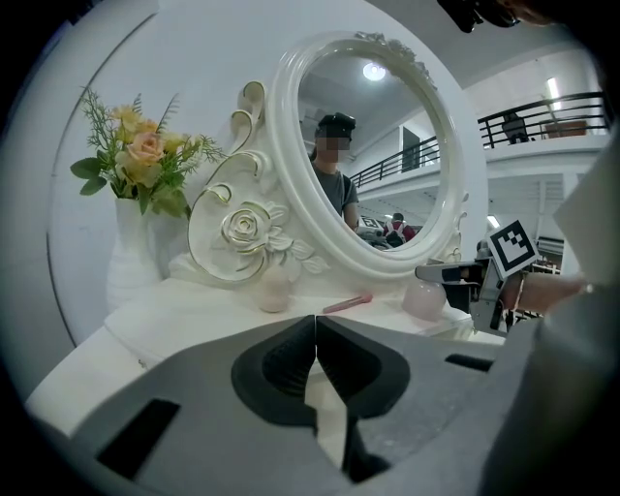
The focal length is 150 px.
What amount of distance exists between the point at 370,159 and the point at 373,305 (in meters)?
4.995

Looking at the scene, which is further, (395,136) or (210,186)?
(395,136)

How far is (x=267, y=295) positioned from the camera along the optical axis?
16.6 cm

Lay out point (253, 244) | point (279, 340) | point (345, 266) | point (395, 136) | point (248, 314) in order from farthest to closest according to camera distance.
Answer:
point (395, 136)
point (345, 266)
point (253, 244)
point (248, 314)
point (279, 340)

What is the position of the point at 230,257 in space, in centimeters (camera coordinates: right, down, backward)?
(-11.2, 1.4, -18.7)

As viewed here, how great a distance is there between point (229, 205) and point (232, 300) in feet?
0.419

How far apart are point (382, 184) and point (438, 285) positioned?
388.7cm

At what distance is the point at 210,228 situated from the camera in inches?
6.83

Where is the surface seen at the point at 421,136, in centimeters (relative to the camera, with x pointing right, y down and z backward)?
(323.9, -325.1, -304.4)

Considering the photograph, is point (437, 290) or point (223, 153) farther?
point (437, 290)

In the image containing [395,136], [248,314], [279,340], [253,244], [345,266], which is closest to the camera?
[279,340]

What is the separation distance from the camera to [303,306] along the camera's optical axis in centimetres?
20.1

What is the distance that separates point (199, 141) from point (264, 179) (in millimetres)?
103

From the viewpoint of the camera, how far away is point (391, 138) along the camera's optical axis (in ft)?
10.851

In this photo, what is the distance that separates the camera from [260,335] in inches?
2.98

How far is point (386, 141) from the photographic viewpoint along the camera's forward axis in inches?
137.32

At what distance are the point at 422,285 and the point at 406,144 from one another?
15.709ft

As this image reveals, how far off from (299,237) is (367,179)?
183.33 inches

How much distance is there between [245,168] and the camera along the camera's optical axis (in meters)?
0.174

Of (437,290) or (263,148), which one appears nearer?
(263,148)

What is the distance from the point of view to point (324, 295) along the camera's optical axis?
23.9cm

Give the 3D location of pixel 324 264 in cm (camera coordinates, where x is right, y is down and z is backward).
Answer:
(2.0, 2.9, -22.9)

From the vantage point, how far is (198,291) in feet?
0.556
